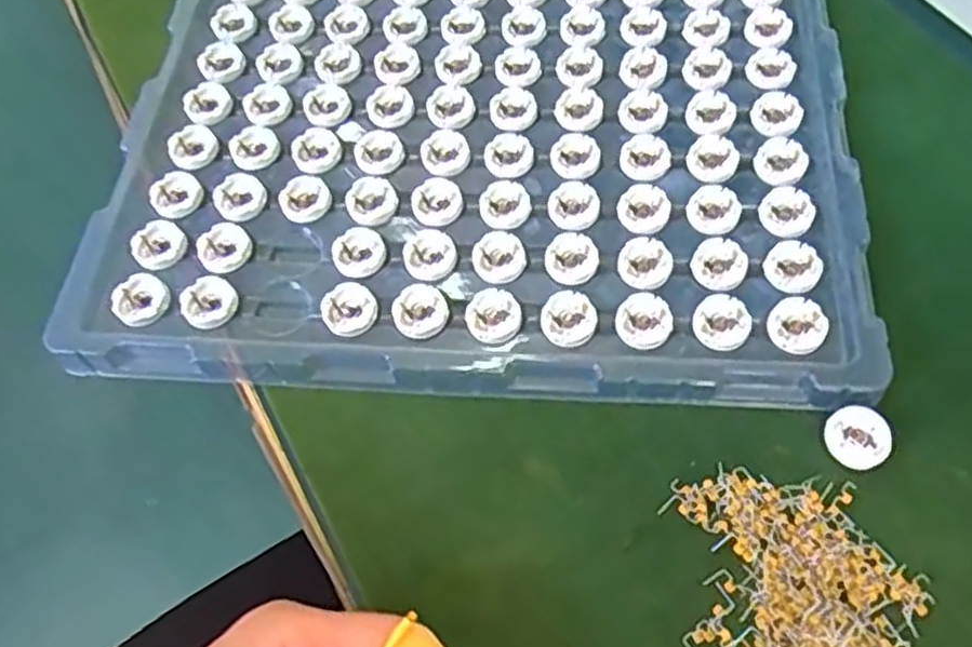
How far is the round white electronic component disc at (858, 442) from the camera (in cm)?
30.7
